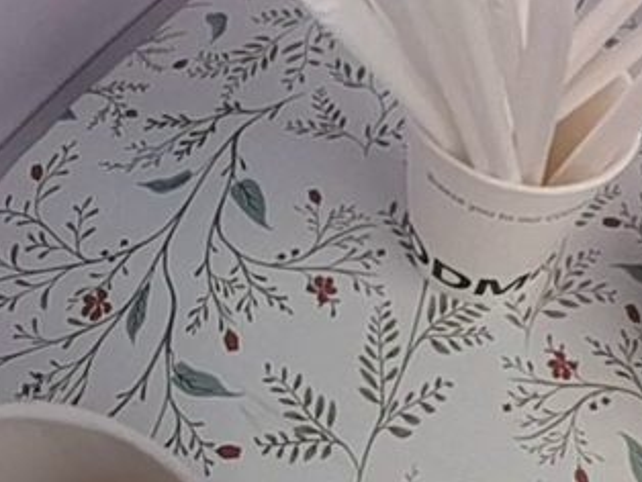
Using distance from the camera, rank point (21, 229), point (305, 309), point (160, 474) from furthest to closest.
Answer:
point (21, 229), point (305, 309), point (160, 474)

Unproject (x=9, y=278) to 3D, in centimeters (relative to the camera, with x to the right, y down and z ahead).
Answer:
(-15.5, 1.7, 32.4)

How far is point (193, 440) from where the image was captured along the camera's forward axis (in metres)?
0.282

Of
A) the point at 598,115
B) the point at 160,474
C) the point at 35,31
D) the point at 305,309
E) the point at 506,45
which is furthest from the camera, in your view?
the point at 35,31

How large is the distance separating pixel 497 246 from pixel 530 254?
0.058 feet

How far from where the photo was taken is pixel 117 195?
34.7 centimetres

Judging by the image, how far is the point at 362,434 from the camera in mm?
281

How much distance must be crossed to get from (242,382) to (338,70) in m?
0.188

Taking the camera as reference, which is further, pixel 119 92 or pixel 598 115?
pixel 119 92

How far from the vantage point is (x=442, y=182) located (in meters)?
0.232

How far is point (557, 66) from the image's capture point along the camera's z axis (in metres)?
0.145

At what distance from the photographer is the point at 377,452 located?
277 millimetres

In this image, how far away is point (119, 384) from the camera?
295 millimetres

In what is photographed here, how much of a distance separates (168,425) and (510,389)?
0.486 feet

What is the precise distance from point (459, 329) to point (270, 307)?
85 mm

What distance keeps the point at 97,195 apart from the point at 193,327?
0.095 metres

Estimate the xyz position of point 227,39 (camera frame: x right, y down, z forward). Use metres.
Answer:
(-0.055, -0.120, 0.402)

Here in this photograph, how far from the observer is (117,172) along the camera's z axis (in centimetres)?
35.5

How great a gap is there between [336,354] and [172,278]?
85mm

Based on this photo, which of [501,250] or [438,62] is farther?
[501,250]

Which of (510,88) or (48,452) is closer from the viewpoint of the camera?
(48,452)

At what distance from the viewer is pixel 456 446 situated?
277 mm

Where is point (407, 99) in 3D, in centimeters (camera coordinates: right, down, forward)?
(2.2, -3.7, 17.6)
